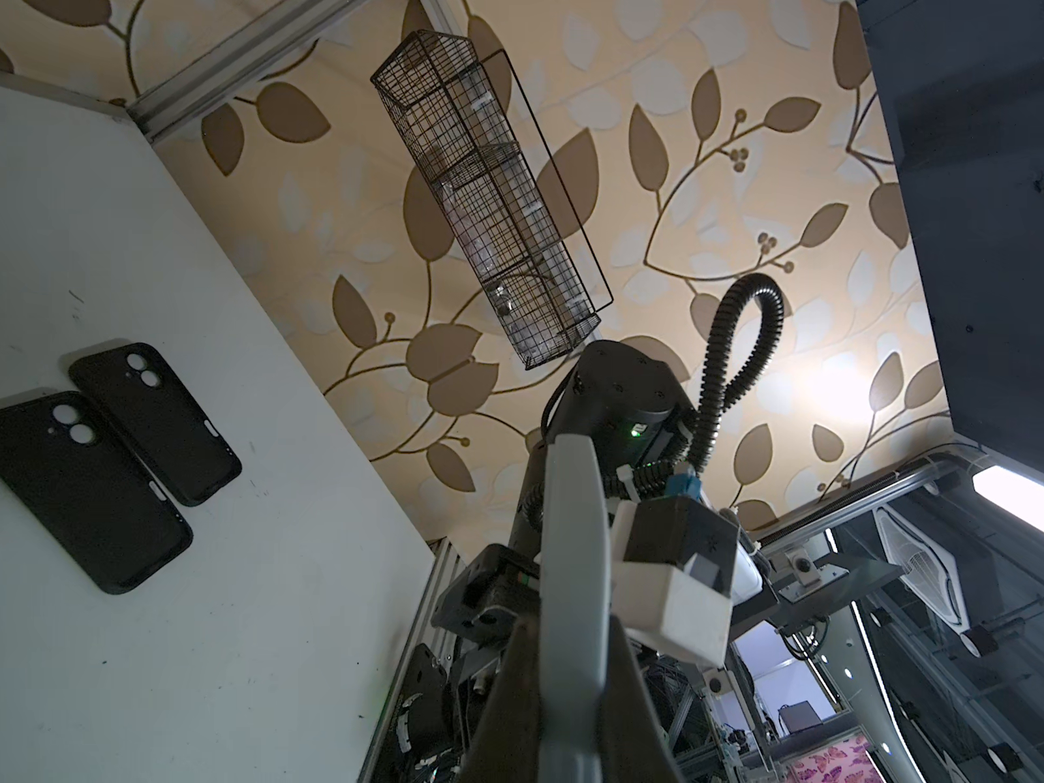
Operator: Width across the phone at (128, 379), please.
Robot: ~2.9 inches.
